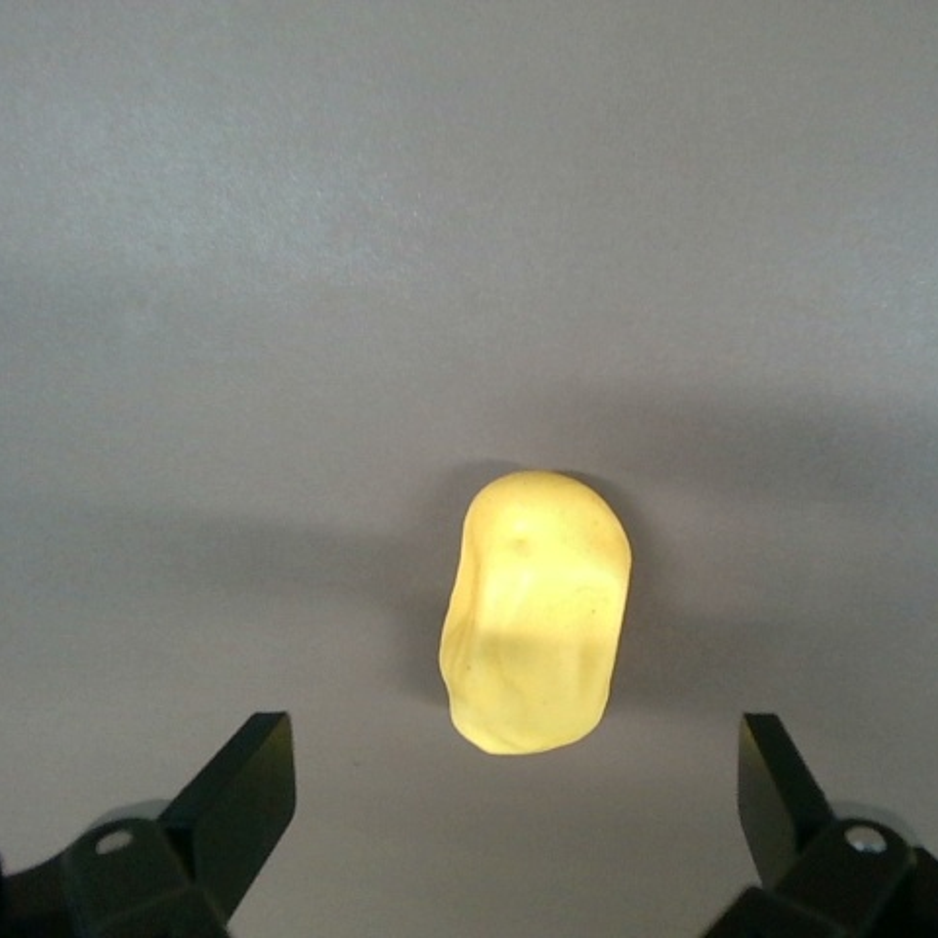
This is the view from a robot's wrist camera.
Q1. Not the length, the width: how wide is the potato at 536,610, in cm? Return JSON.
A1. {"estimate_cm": 5.6}

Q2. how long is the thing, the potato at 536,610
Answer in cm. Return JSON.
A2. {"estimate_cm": 9.0}

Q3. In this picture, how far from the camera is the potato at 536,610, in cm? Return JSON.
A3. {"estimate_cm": 22.7}

